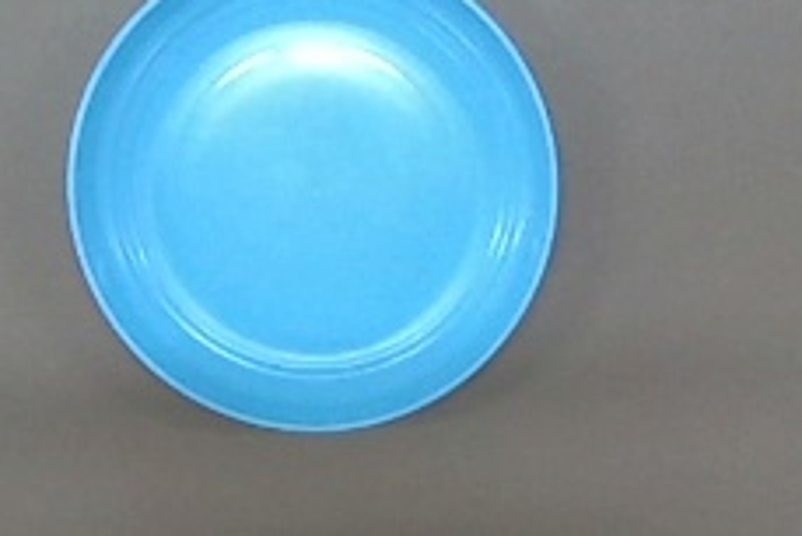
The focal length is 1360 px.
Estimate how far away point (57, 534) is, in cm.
60.7
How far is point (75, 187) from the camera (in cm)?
54.4
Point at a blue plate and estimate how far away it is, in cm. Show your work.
Location: (316, 183)
Edges: (68, 187), (558, 187)
Apparent size = 558 − 68 = 490 px
Actual size ≈ 19.9 cm
Depth = focal length × actual size ÷ apparent size = 1360 × 19.9 ÷ 490 = 55.2 cm
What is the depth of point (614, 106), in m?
0.568
